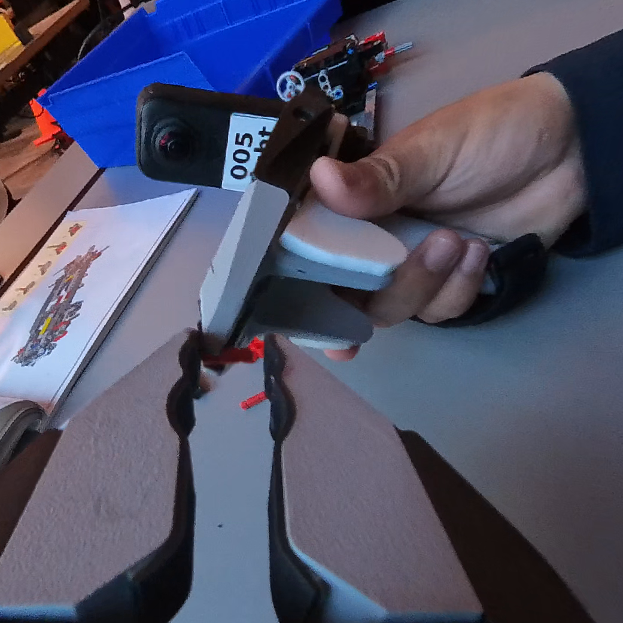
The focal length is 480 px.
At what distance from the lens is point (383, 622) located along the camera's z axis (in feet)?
0.196

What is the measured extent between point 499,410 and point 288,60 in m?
0.419

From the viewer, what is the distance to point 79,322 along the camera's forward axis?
37.7 centimetres

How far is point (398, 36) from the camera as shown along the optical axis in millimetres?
542

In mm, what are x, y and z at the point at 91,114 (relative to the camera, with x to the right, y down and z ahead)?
(-254, -219, 548)

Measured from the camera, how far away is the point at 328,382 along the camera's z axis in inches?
4.31

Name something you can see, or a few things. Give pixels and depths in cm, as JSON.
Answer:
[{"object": "blue bin", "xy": [220, 56], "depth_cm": 66.6}, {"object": "desk", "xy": [561, 428], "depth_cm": 20.4}]

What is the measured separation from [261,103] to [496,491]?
8.26 inches

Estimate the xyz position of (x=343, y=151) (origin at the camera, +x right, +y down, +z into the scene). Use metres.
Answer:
(0.011, -0.075, 0.256)

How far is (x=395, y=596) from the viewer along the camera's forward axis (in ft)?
0.207

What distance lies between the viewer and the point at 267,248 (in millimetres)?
159

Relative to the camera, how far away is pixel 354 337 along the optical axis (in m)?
0.190

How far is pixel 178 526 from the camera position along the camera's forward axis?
0.068 meters
